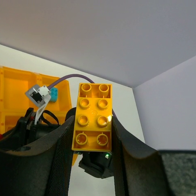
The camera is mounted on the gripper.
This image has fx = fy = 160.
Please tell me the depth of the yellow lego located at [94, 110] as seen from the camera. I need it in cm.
Approximately 13.6 cm.

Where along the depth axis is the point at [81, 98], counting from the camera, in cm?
Approximately 14.0 cm.

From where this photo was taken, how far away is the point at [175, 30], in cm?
Approximately 67.8 cm.

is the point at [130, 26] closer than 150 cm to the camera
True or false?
True.

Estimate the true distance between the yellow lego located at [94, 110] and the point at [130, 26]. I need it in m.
Approximately 0.582 m.

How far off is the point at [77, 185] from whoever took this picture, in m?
Approximately 0.586 m.

